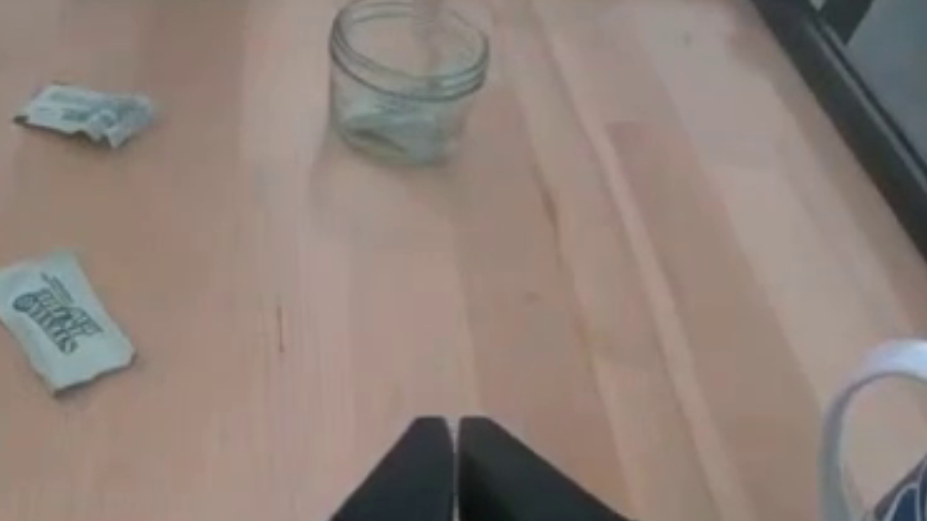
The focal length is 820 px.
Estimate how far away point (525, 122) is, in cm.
42.1
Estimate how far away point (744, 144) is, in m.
0.439
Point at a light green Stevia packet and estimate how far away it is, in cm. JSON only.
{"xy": [39, 293], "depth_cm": 30.1}
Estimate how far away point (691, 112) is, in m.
0.451
